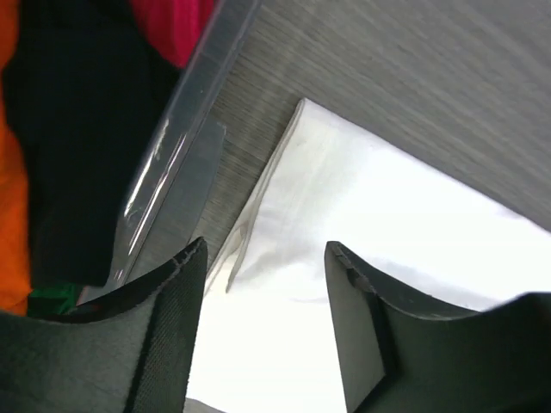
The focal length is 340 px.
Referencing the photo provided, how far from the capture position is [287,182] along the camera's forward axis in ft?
0.72

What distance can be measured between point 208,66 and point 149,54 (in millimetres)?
44

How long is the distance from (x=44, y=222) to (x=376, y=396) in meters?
0.13

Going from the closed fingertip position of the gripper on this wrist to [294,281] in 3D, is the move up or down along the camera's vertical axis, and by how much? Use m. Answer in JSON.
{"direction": "down", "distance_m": 0.033}

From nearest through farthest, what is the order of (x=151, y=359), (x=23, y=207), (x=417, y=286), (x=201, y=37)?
(x=151, y=359) → (x=201, y=37) → (x=23, y=207) → (x=417, y=286)

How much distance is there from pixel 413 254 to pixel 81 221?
0.681ft

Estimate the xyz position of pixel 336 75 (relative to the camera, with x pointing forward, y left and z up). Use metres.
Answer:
(0.206, -0.037, 0.082)

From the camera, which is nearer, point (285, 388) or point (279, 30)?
point (279, 30)

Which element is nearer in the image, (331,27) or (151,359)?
(151,359)

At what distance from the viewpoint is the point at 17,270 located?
0.15 metres

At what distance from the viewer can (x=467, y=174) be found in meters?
0.23

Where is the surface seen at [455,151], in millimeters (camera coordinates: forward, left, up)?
(225, -121, 38)

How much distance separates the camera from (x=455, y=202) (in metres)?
0.23

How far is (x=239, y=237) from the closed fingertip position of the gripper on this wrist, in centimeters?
7.8

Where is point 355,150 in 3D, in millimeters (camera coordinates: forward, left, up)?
(218, -51, 38)

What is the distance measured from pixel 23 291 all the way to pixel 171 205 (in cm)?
9.4

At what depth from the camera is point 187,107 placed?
121 millimetres

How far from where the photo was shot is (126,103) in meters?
0.13

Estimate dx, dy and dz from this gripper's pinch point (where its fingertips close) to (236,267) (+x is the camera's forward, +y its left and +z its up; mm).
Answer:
(80, 24, -22)

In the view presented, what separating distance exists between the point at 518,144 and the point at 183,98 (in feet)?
0.74

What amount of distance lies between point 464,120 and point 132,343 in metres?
0.23

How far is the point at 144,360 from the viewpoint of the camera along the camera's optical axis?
0.08 metres

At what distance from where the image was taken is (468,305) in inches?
10.04

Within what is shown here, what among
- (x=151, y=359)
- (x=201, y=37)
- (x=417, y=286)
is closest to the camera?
(x=151, y=359)

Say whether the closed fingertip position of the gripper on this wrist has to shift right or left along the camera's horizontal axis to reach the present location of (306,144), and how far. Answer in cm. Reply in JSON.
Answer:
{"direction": "right", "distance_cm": 2.2}

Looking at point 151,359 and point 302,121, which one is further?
point 302,121

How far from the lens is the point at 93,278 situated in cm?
12.4
